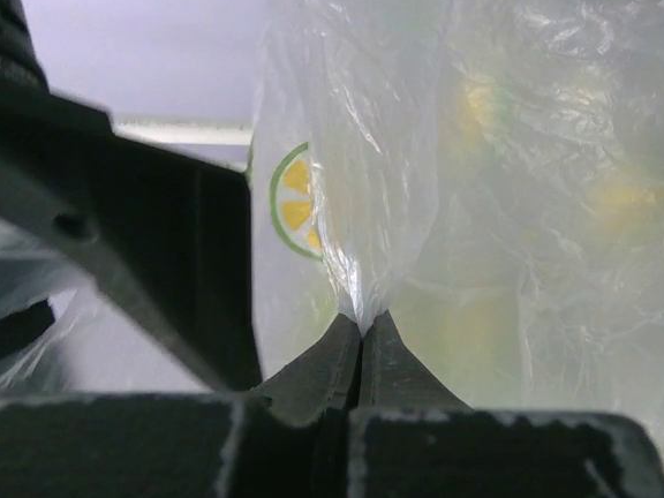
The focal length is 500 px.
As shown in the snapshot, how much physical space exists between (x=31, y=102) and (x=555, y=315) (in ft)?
0.85

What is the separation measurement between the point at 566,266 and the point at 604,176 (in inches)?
2.19

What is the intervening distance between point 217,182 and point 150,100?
0.78 meters

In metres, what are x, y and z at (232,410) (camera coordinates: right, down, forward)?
(-0.007, 0.011, 0.035)

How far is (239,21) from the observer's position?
0.78 m

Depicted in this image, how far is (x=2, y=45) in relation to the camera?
176 mm

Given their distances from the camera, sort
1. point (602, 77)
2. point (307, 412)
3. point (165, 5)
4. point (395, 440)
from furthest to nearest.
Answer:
1. point (165, 5)
2. point (602, 77)
3. point (307, 412)
4. point (395, 440)

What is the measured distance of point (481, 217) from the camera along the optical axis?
28.6 cm

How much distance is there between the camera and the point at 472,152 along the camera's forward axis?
293 mm

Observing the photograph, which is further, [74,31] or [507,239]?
[74,31]

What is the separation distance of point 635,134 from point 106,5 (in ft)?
2.34

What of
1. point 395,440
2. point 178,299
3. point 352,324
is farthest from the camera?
point 178,299

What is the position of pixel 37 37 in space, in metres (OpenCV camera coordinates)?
(-0.402, -0.291, 0.735)

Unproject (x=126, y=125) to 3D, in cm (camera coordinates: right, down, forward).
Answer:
(-34.7, -21.1, 89.3)

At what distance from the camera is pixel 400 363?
0.09 meters

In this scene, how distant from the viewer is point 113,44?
76.8cm

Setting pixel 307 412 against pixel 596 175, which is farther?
pixel 596 175

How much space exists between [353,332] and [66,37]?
2.620 feet

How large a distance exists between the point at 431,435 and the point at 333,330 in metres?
0.08

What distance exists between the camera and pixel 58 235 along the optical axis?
13.0 cm

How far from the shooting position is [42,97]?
0.399ft

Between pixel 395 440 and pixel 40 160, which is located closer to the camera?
pixel 395 440

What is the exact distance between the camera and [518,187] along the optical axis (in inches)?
11.26
